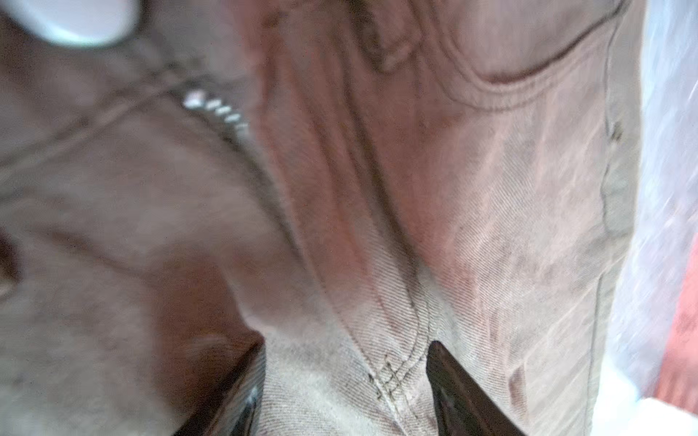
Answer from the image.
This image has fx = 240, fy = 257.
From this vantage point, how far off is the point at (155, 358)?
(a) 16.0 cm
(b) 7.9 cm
b
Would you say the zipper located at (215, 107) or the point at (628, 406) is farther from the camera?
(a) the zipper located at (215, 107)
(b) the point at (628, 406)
b
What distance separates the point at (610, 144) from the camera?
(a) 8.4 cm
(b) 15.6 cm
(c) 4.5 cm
b
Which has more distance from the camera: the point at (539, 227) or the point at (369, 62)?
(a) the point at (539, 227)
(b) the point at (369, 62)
a
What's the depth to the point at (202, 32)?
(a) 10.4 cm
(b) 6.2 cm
b
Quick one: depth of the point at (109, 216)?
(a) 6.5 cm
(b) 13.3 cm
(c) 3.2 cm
a
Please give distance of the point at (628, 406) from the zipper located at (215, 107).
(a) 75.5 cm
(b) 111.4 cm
a
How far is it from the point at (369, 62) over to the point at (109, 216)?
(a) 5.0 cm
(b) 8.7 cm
b
